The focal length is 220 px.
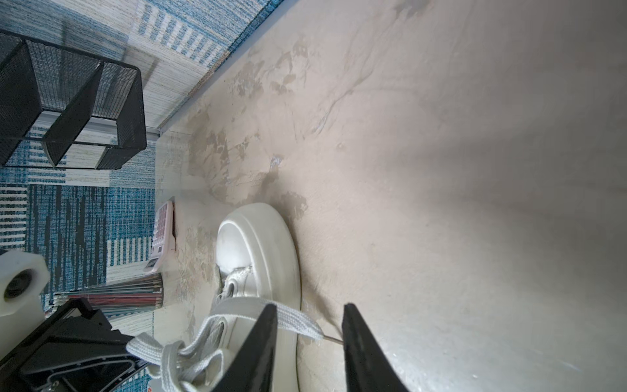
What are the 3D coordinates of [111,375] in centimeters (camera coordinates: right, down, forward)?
(-17.3, 14.8, 19.1)

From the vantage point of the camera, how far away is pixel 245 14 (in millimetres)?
284

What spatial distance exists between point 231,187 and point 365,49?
0.226m

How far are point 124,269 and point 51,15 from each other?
23.22 inches

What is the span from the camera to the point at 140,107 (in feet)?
1.137

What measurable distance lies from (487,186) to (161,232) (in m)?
0.574

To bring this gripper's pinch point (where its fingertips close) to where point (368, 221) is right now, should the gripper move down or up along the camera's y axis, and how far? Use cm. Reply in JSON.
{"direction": "up", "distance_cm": 3.2}

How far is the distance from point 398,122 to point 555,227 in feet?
0.290

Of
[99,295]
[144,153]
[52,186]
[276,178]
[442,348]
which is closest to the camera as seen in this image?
[442,348]

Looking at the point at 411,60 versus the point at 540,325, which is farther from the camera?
the point at 411,60

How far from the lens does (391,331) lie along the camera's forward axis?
14.4 centimetres

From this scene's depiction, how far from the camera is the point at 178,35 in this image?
320 mm

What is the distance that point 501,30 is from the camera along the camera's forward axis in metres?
0.107

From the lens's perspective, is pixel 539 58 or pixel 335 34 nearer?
pixel 539 58

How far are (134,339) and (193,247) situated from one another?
0.230 m

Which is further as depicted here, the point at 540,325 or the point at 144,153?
the point at 144,153

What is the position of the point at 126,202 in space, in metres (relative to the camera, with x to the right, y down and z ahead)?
(-0.544, 0.026, 0.654)

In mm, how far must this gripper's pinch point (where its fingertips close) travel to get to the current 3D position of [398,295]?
74

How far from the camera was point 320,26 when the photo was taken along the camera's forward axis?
0.630 ft

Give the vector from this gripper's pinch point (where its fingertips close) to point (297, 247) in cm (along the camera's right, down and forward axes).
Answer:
(-1.0, -0.3, 11.3)

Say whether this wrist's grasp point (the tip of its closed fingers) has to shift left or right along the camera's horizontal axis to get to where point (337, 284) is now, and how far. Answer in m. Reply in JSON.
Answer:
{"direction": "right", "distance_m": 0.023}

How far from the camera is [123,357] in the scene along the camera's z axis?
0.183 meters

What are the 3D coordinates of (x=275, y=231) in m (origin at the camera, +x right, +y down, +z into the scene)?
(-0.031, 0.032, 0.198)

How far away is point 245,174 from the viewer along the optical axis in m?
0.277

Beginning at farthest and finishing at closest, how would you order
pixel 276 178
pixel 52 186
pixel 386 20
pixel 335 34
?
1. pixel 52 186
2. pixel 276 178
3. pixel 335 34
4. pixel 386 20

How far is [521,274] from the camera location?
10.1cm

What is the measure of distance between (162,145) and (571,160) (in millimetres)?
713
